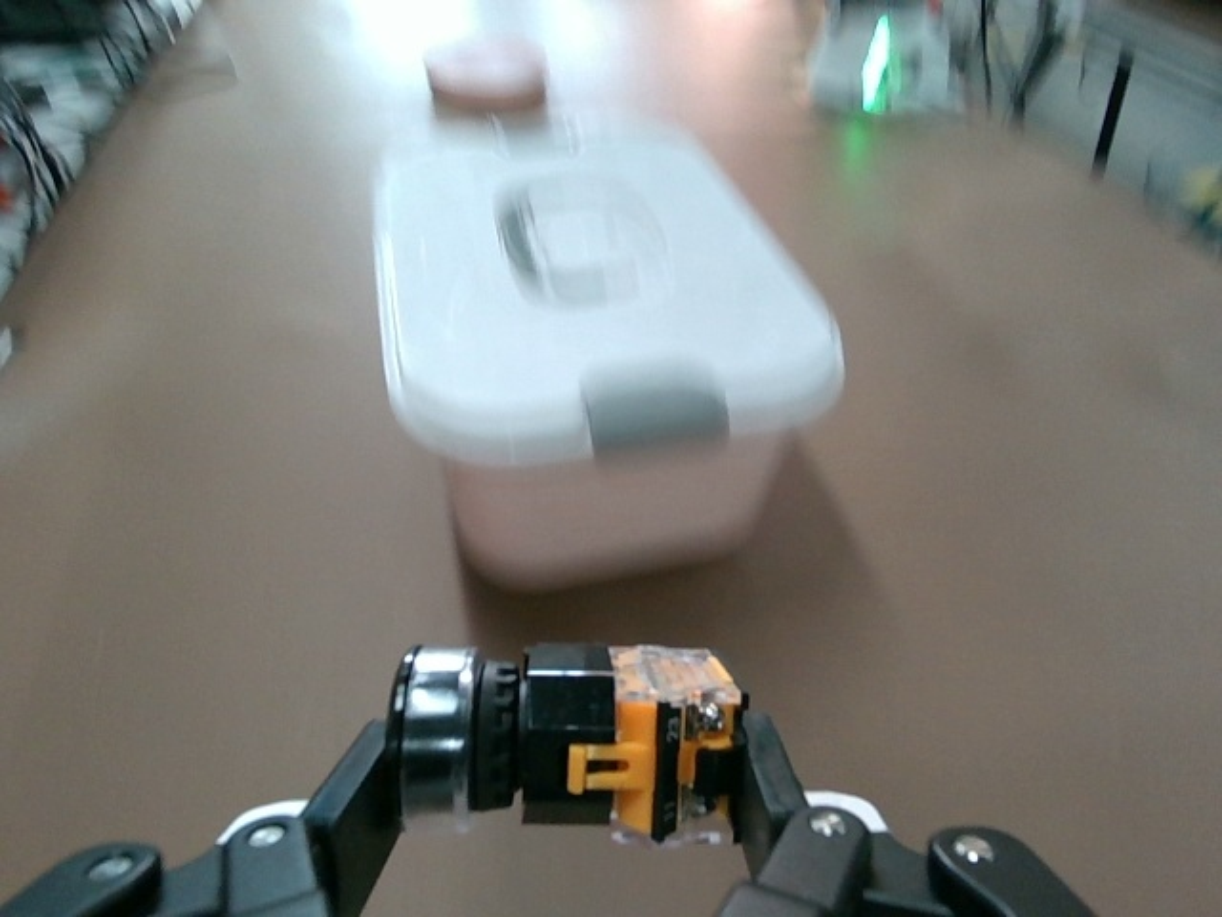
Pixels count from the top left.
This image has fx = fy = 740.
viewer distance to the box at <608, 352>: 39.2 cm
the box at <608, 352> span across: 24.8 cm
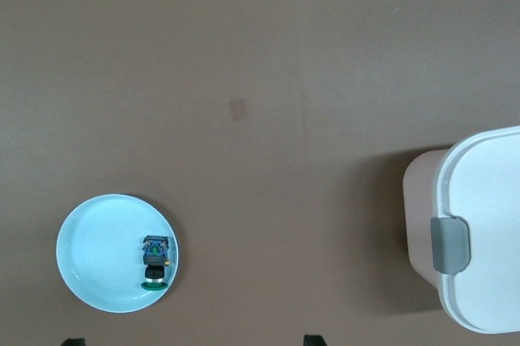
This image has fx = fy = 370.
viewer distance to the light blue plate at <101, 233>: 56.1 cm
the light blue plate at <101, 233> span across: 18.2 cm
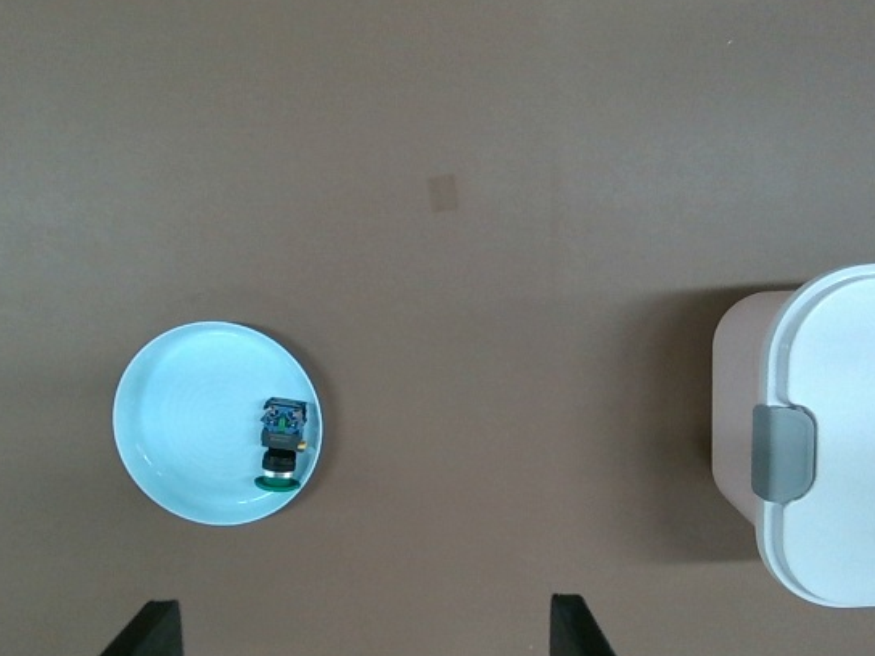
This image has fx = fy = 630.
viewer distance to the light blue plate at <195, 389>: 55.6 cm
